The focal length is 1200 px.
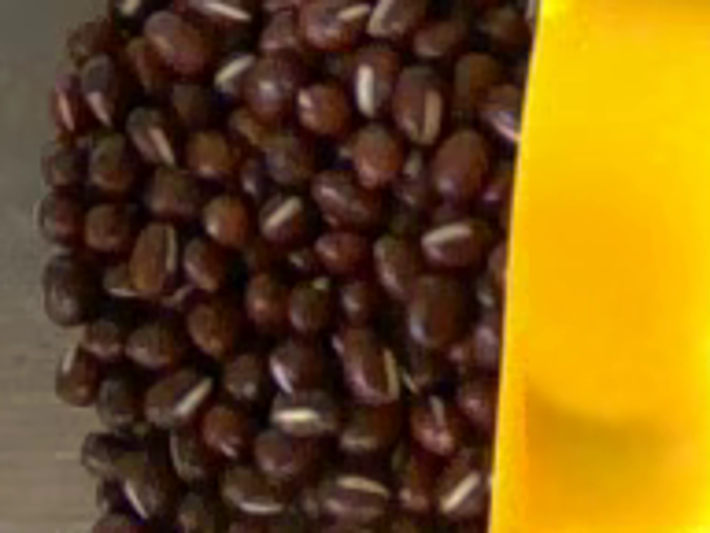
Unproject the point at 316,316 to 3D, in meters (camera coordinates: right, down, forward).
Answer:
(-0.004, 0.005, 0.129)

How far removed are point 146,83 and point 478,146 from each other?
4.0 cm

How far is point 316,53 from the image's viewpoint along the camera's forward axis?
134 millimetres

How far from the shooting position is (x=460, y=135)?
0.126 metres

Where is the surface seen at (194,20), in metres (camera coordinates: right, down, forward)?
(-0.017, -0.028, 0.138)

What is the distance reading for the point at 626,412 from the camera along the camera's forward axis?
0.323ft

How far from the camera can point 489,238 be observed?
12.4 centimetres

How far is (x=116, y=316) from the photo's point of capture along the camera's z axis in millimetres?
137

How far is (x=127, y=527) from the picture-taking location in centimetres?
13.5

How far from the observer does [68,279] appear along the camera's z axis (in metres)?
0.137

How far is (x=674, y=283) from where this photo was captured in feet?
0.323

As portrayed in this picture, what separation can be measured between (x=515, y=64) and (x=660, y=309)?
1.60 inches

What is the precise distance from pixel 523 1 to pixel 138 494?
6.7cm

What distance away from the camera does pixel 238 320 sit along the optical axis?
0.133 meters

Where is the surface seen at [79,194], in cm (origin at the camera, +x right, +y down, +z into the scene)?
(-3.0, -0.8, 14.0)

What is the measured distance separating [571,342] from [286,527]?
1.79 inches
